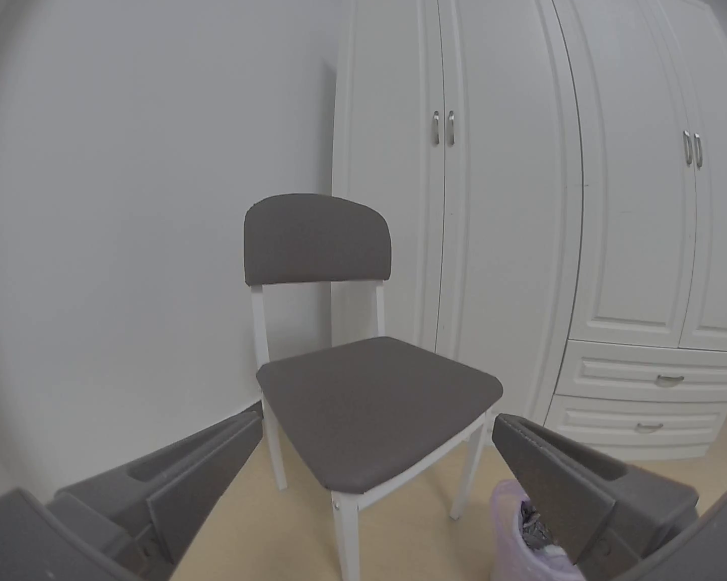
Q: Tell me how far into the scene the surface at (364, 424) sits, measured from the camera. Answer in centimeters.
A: 34.9 centimeters
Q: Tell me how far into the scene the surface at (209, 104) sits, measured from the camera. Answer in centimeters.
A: 58.8 centimeters
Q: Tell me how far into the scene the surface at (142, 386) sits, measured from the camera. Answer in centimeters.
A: 54.6 centimeters
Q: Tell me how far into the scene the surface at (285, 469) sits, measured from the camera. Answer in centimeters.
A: 71.6 centimeters
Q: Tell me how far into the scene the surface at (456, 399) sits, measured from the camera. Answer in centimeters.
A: 40.4 centimeters
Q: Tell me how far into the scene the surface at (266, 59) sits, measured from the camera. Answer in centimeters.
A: 69.7 centimeters
